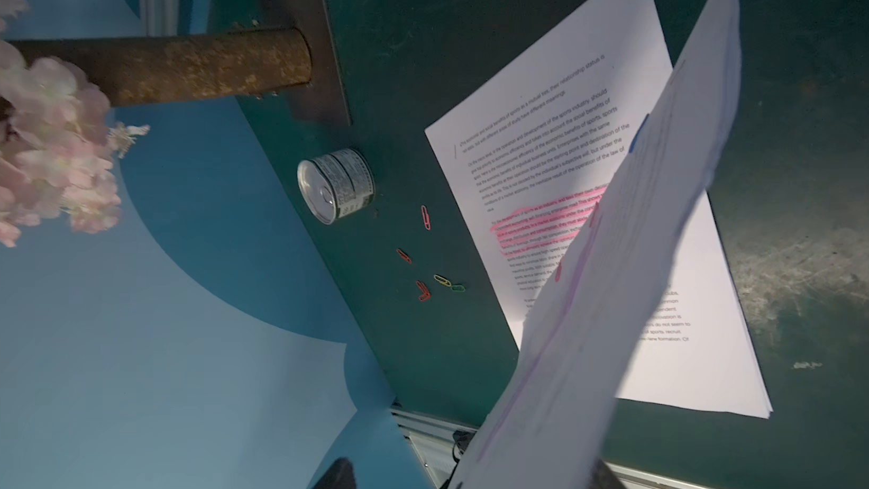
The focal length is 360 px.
<question>How far should the jaws open to grab the can?</question>
<answer>4 in</answer>
<question>Find the real distance, not the image one, between the green worktop @ (x=829, y=146) and the can @ (x=335, y=184).</question>
<answer>16 in</answer>
<question>Estimate how far from the lens the pink-marked document is.</question>
<answer>11 in</answer>
